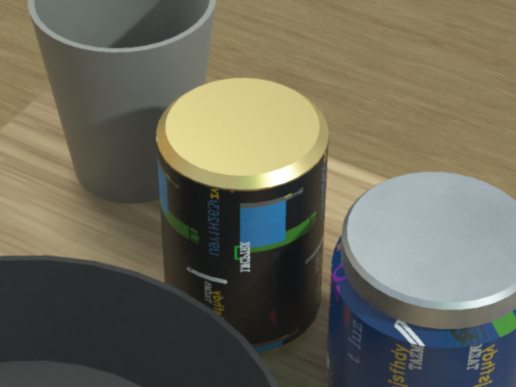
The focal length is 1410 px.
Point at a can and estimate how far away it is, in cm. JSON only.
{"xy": [245, 205], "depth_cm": 58.6}
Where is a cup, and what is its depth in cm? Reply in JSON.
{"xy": [120, 81], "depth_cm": 66.4}
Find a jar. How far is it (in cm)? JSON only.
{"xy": [425, 286], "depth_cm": 55.1}
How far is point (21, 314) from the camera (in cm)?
64.1
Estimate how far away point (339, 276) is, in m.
0.58
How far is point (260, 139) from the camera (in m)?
0.60
